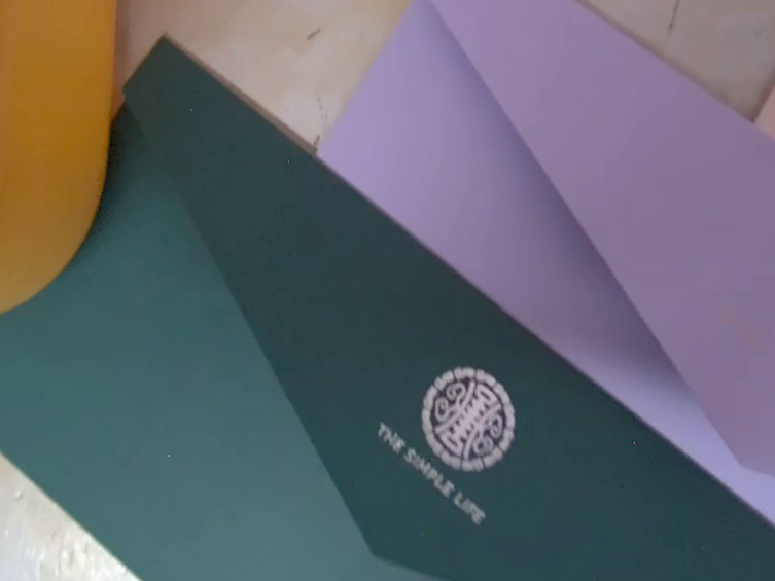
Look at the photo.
Ignore everything else; how wide is the round white emblem near x=466, y=407?
-> 2.1 centimeters.
What's the depth of the round white emblem near x=466, y=407 in this frame?
A: 50.8 centimeters
B: 91.5 centimeters
C: 15.6 centimeters
D: 28.2 centimeters
-> C
Estimate the true distance between the round white emblem near x=466, y=407 and the dark green envelope near x=205, y=390.
A: 6.6 centimeters
B: 3.5 centimeters
C: 0.9 centimeters
D: 1.8 centimeters
-> A
